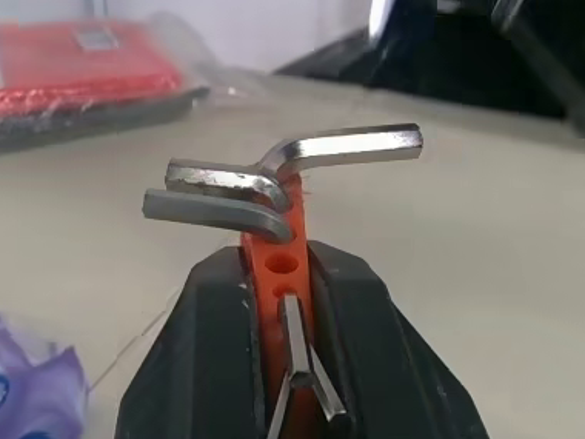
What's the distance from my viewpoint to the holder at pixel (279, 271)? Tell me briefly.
Around 85mm.

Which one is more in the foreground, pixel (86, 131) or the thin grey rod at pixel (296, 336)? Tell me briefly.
The closer one is the thin grey rod at pixel (296, 336).

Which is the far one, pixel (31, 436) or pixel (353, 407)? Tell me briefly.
It would be pixel (31, 436).

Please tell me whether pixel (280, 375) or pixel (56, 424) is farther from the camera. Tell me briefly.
It's pixel (56, 424).

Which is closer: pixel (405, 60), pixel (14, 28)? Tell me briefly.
Pretty sure it's pixel (14, 28).

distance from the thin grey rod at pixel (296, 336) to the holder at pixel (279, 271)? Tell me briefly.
Straight line: 15mm.

